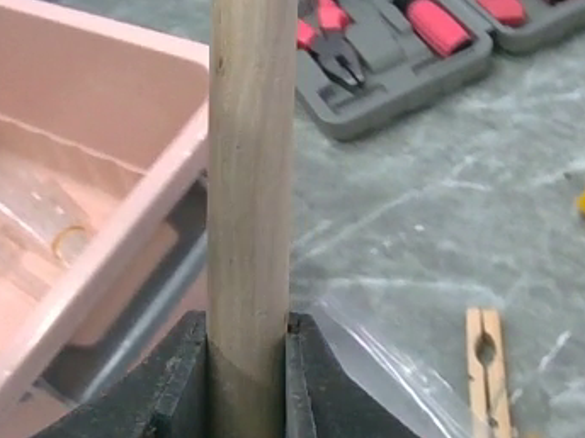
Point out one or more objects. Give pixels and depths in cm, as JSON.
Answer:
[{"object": "tan wooden clamp handle", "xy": [252, 123], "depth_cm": 11.8}]

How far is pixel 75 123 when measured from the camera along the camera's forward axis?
17.38 inches

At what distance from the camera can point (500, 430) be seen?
33.4 cm

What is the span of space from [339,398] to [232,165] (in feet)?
0.139

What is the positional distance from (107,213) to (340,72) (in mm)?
177

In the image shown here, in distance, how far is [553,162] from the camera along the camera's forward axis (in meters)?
0.435

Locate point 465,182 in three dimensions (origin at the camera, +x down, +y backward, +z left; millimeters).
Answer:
(-21, -438, -101)

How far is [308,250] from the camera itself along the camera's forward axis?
432 millimetres

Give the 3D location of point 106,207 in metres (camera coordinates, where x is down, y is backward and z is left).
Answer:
(-0.007, -0.475, 0.121)

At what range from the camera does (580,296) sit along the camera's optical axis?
38.0 cm

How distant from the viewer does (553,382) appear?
0.356m

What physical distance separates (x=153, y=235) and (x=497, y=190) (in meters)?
0.223

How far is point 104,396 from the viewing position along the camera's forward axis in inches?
3.84

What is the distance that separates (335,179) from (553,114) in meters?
0.139

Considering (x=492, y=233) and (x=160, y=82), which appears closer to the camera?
(x=160, y=82)

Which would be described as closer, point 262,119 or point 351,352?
point 262,119

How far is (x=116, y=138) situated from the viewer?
42.6 cm

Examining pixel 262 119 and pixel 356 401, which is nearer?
pixel 356 401
